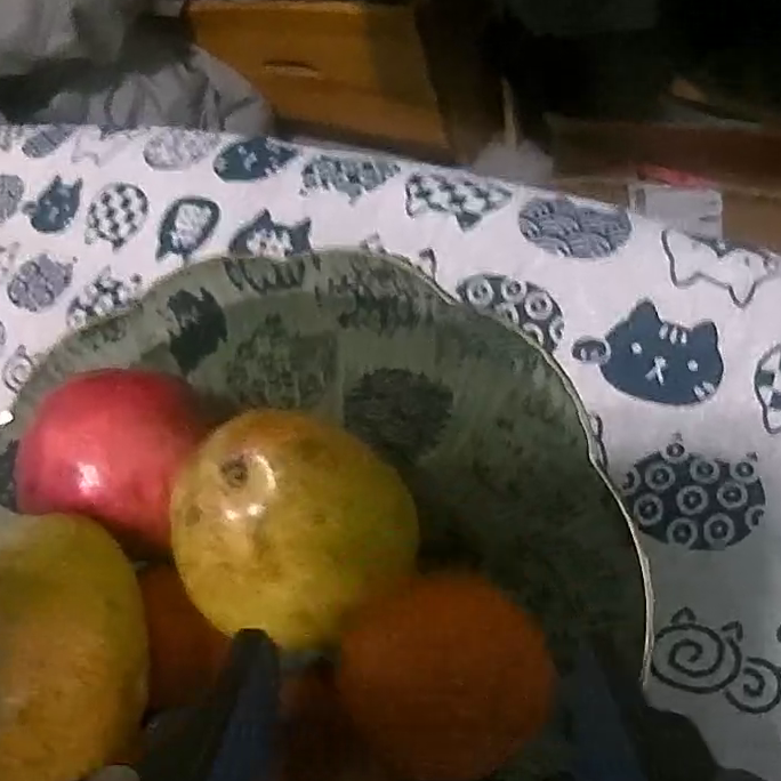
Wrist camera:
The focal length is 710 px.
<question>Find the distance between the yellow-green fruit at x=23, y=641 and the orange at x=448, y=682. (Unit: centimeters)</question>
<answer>My estimate is 9.6 centimeters.</answer>
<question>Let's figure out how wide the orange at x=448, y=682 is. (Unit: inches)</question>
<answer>I'd say 1.9 inches.</answer>
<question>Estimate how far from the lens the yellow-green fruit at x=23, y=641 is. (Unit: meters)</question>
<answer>It's 0.134 meters away.</answer>
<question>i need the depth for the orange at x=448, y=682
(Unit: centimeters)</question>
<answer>Maybe 15.5 centimeters.</answer>
